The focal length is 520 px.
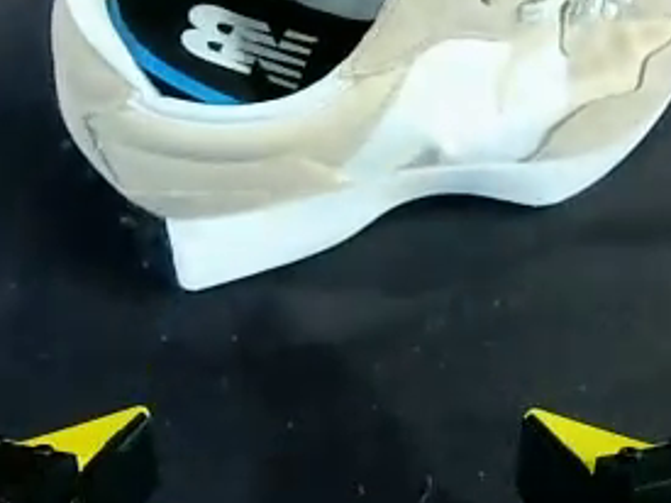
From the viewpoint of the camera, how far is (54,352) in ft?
0.660

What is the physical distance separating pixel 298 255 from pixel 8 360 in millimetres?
147

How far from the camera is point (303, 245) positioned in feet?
0.662

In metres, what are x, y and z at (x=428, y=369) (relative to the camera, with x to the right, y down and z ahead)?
(0.035, 0.045, 0.191)

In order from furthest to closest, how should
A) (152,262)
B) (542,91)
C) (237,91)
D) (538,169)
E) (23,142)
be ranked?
(23,142) → (152,262) → (538,169) → (542,91) → (237,91)

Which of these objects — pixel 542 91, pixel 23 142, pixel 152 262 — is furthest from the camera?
pixel 23 142

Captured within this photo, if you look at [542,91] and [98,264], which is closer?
[542,91]

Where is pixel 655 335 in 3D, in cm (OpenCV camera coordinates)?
(13.7, 3.7, 18.8)

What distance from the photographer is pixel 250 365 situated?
19.6 cm

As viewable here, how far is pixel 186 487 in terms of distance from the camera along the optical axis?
178 millimetres

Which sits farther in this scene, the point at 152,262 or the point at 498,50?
the point at 152,262

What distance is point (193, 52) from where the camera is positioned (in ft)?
0.438

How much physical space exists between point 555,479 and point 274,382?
4.89 inches

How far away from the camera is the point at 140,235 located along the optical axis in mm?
220

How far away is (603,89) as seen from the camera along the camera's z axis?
17.8cm

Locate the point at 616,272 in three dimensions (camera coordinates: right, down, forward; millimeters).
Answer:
(122, 10, 200)

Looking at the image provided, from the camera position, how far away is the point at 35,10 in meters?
0.295

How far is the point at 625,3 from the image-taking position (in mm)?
157

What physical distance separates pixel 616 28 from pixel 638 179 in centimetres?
7.8

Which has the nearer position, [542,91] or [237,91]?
[237,91]

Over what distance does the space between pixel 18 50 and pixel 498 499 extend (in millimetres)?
375

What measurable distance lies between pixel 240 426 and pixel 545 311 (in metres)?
0.129

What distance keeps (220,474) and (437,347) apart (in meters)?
0.097
